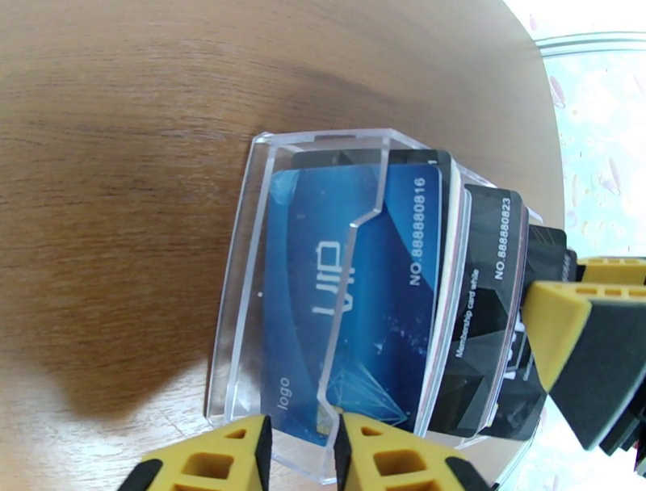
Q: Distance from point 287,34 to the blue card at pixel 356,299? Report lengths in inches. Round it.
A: 4
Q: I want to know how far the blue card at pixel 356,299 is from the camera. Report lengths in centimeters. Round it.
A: 9
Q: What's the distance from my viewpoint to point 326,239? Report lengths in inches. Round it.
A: 4
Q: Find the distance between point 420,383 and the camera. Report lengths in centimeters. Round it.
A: 8
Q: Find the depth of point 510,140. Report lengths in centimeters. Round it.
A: 24
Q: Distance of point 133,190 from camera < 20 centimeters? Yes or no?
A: Yes
